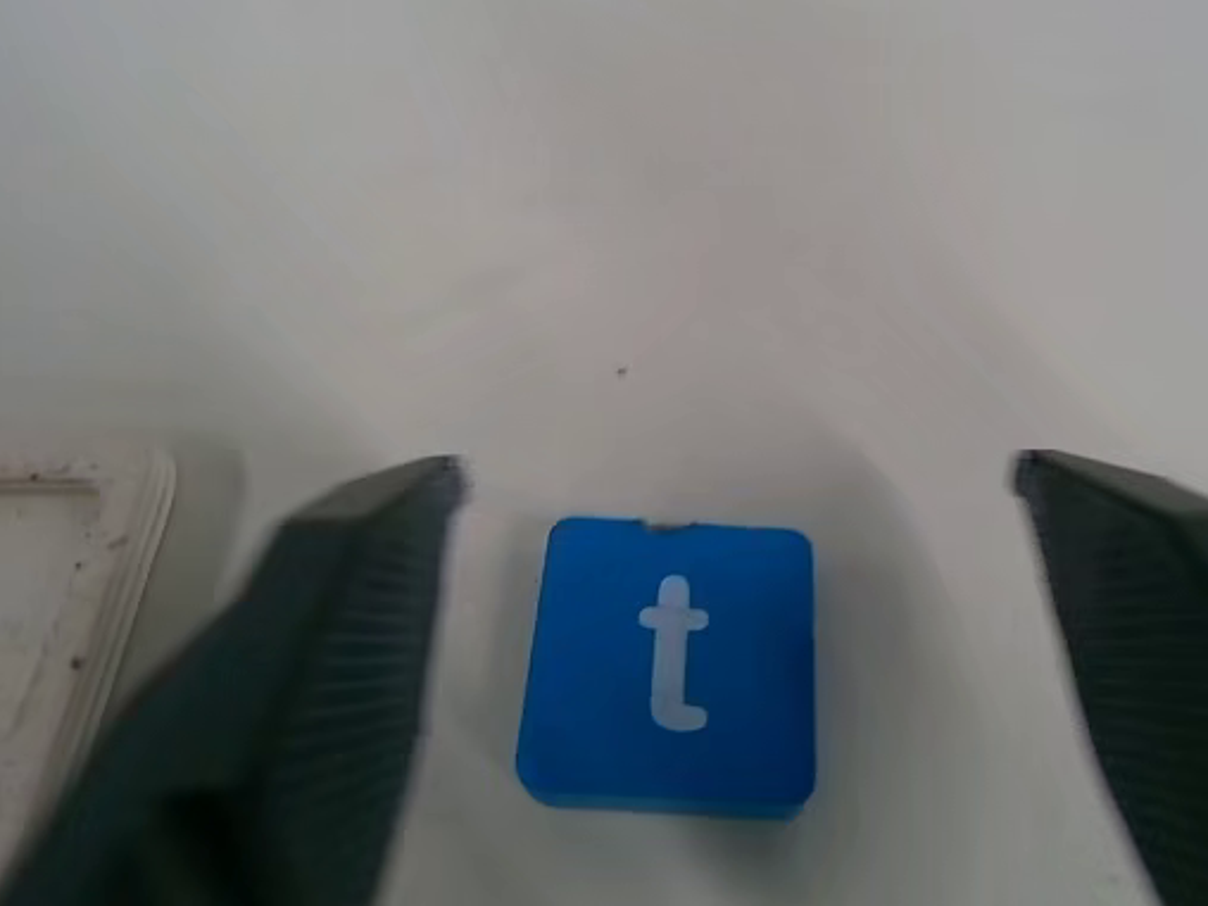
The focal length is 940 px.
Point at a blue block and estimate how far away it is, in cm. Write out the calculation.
Location: (669, 702)
Edge pixels: (532, 659), (814, 675)
Size in the image = √((814 - 532)² + (675 - 659)²) = 282 px
Actual size ≈ 3.1 cm
Depth = focal length × actual size / size in the image = 940 × 3.1 / 282 = 10.3 cm
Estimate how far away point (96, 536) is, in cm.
11.8
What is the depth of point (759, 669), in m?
0.104
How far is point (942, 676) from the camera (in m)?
0.106
